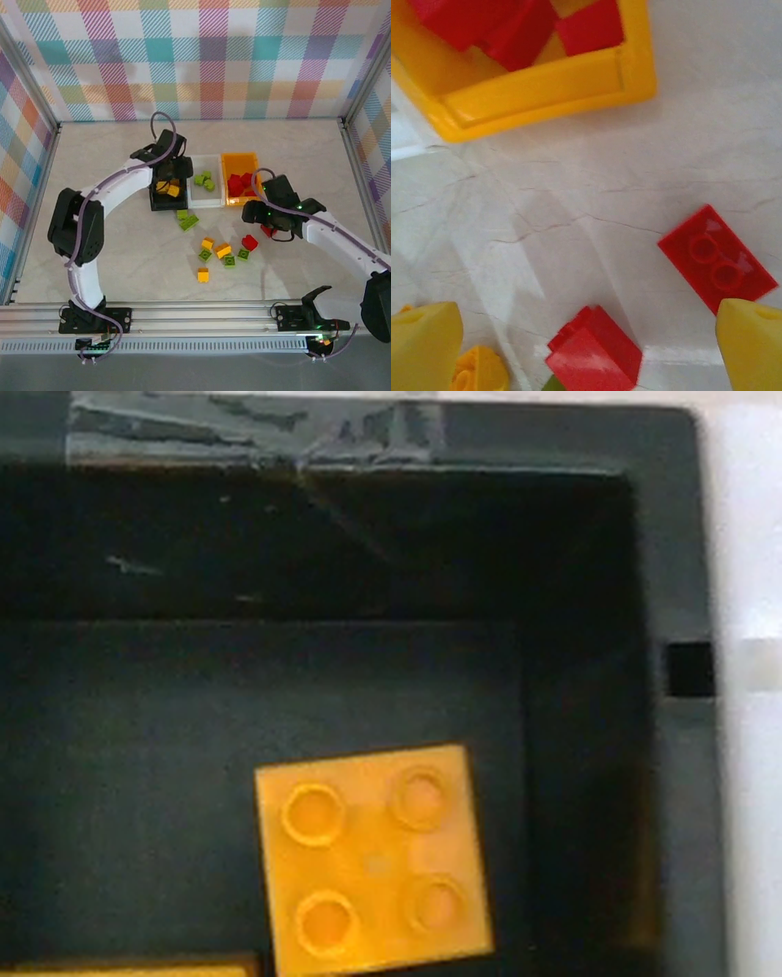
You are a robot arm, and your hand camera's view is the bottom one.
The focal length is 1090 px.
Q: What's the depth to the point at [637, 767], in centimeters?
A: 13.5
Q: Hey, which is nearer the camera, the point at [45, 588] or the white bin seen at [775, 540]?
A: white bin seen at [775, 540]
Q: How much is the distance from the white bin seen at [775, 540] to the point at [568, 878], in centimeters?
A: 6.5
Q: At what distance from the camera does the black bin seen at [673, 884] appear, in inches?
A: 5.0
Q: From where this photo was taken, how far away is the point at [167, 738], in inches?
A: 7.9
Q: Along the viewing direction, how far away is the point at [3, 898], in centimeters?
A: 19.5
